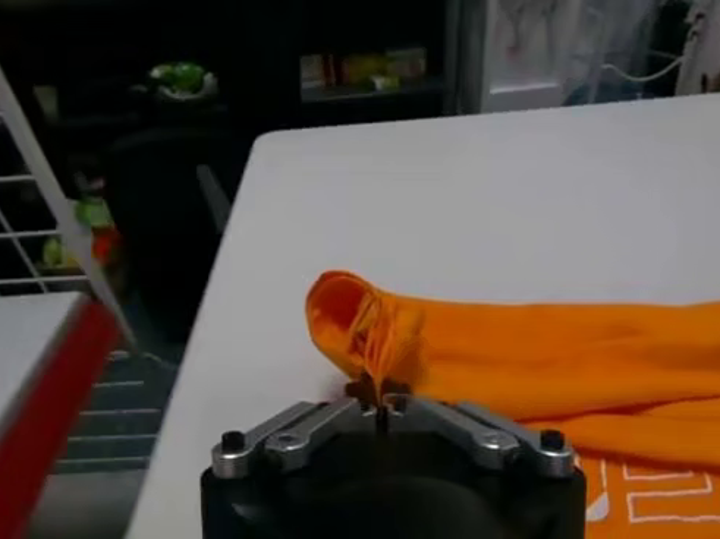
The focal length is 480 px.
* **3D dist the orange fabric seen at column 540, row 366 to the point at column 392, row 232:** 7.6 inches.
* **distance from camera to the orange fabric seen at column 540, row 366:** 11.6 inches.
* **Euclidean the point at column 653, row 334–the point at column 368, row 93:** 61.7 inches.
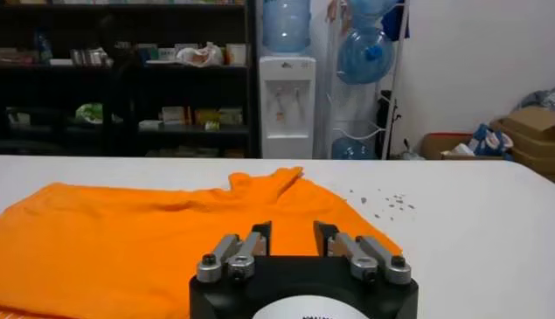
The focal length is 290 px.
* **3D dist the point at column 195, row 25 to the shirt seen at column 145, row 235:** 66.2 inches.
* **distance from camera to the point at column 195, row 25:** 68.7 inches.
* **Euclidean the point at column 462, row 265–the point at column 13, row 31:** 99.3 inches.
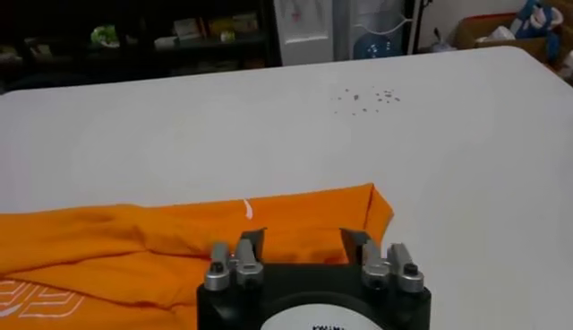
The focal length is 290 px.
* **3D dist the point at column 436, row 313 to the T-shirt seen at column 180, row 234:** 10.5 inches.
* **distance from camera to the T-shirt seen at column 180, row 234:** 12.8 inches.
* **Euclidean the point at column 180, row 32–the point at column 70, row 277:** 72.4 inches.
